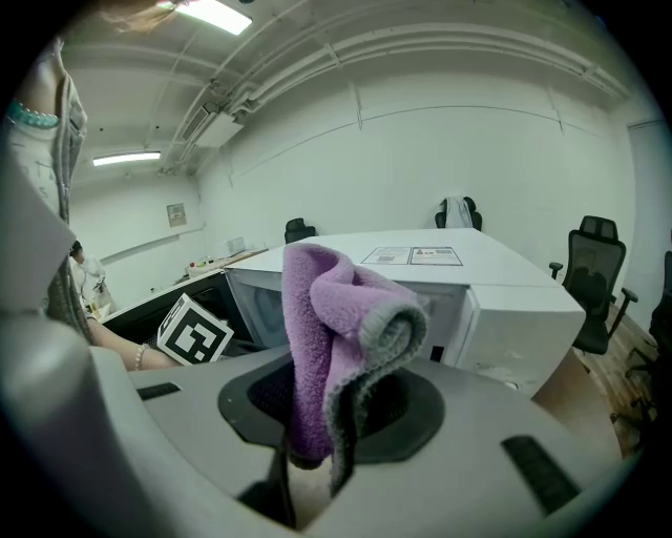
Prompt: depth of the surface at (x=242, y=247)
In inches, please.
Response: Close to 99.3 in.

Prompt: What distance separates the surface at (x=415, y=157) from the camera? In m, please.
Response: 1.376 m or so.

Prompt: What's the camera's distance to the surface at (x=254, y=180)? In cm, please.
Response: The surface at (x=254, y=180) sits about 234.3 cm away.

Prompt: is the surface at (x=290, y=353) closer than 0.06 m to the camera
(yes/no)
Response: no

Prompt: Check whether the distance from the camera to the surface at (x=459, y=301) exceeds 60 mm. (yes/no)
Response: yes

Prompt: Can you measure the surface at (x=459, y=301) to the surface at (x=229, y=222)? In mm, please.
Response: Somewhere around 3830 mm.

